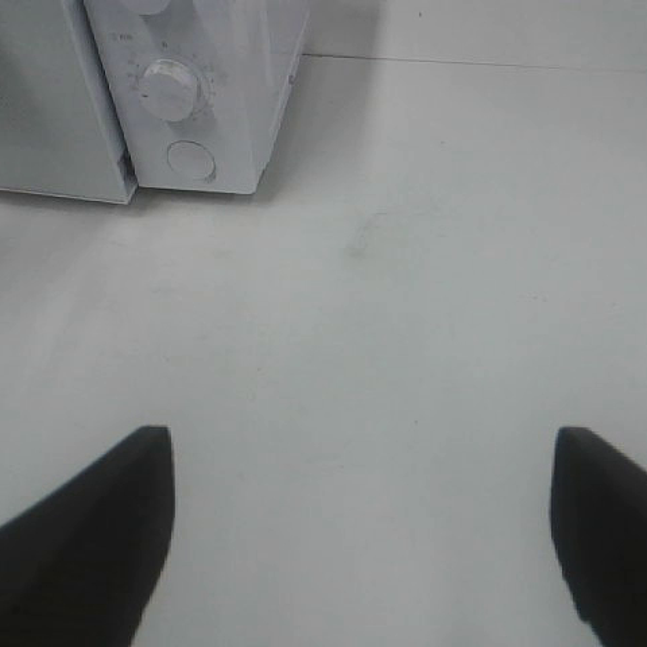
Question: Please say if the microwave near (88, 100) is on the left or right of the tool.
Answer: left

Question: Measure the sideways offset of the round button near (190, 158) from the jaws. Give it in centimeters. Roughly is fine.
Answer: 12 centimeters to the left

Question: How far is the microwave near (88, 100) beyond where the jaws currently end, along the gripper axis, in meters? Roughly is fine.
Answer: 0.40 meters

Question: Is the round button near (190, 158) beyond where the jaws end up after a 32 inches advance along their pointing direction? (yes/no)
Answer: no

